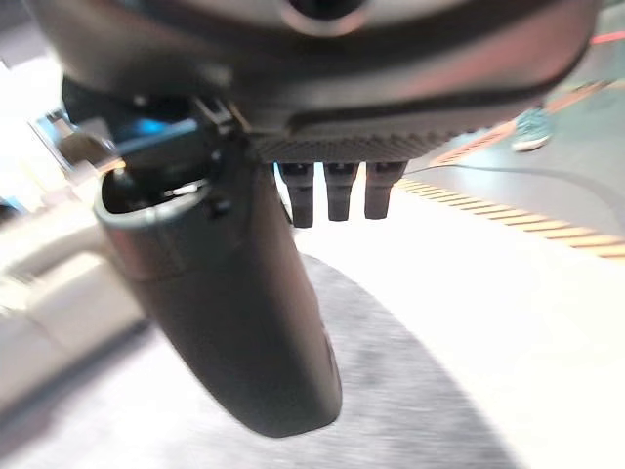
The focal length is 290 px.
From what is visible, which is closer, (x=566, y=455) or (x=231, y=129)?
(x=231, y=129)

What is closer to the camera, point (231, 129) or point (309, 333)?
point (231, 129)

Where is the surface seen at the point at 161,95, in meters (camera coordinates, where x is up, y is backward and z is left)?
(0.024, -0.047, 0.024)

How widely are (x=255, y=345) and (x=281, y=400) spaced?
0.020 metres

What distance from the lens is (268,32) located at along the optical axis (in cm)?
4.0

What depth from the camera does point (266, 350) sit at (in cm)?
6.5

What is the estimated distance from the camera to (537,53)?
0.141 ft

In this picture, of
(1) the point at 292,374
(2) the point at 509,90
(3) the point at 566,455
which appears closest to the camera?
(2) the point at 509,90

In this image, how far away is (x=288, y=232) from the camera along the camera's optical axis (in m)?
0.072

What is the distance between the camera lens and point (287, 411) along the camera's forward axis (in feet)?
0.246

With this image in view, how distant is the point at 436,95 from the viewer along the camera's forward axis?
4.6 centimetres

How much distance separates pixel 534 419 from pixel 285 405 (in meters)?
0.220

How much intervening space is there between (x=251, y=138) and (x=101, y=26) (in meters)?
0.024

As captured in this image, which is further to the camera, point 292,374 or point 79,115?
point 292,374

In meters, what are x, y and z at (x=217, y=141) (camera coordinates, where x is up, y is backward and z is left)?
(0.018, -0.051, 0.016)

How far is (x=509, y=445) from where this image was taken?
0.632 ft

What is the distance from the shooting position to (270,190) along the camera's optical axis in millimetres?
65

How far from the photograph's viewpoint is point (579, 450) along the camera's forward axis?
17.8 cm

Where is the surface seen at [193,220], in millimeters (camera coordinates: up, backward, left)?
(4, -48, 19)

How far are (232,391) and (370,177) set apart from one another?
0.301 ft

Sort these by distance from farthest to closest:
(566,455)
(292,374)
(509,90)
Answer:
(566,455) > (292,374) > (509,90)

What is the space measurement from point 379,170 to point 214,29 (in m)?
0.083

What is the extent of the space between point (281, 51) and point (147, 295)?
0.146ft
